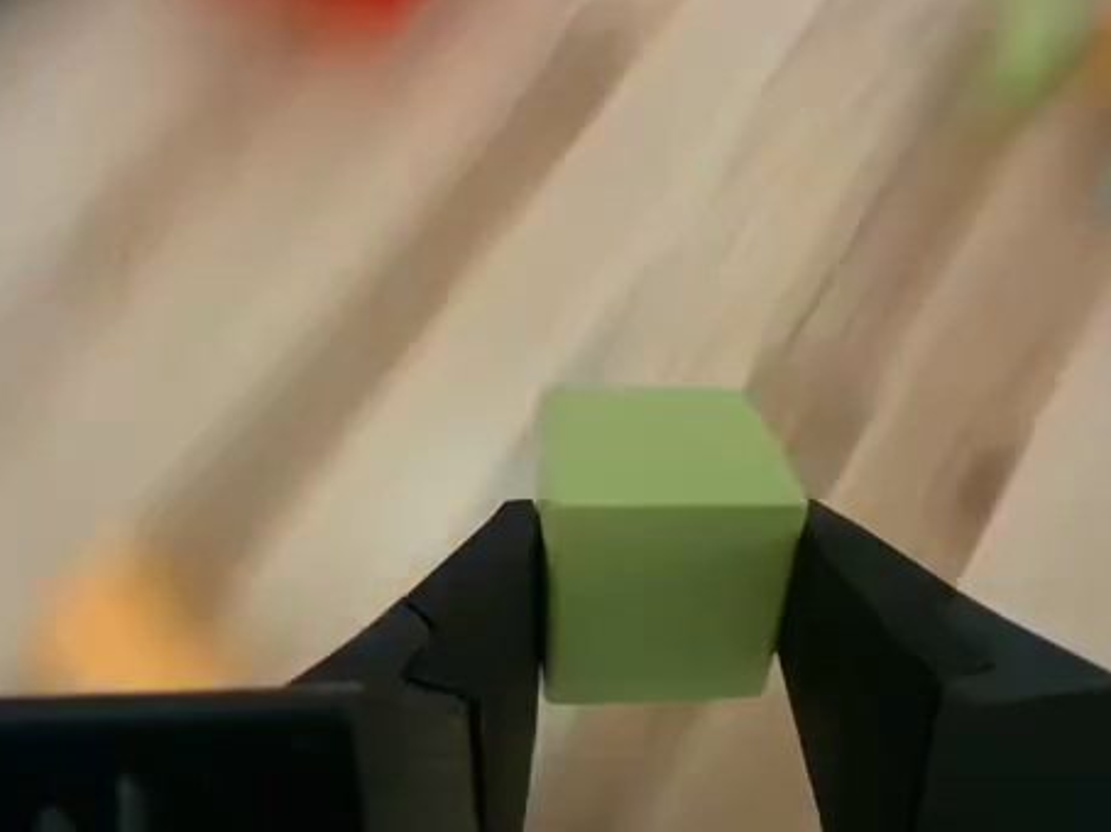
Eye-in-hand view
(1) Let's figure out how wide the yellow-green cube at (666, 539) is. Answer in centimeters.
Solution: 2.9 centimeters
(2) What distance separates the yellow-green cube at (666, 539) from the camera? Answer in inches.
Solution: 3.4 inches
